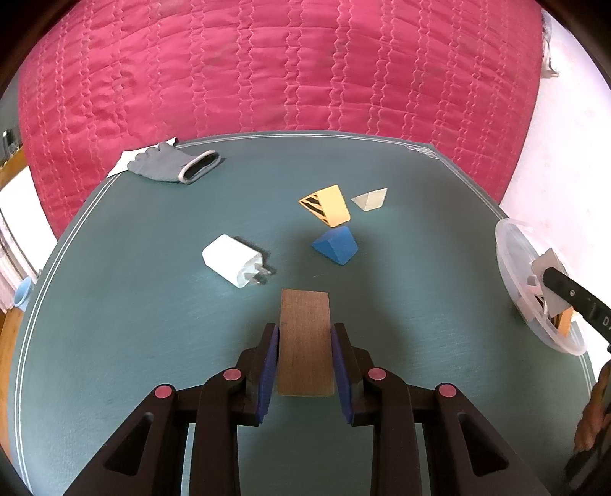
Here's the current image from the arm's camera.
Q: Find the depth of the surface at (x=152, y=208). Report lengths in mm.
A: Approximately 254 mm.
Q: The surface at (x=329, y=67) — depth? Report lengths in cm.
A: 36.5 cm from the camera.
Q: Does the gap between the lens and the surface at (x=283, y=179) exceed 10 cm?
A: Yes.
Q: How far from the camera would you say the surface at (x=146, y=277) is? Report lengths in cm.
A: Roughly 18.4 cm from the viewpoint.
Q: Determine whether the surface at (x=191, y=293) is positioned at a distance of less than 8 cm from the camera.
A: No.
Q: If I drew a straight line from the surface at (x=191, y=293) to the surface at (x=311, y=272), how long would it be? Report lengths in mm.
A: Estimated: 104 mm.
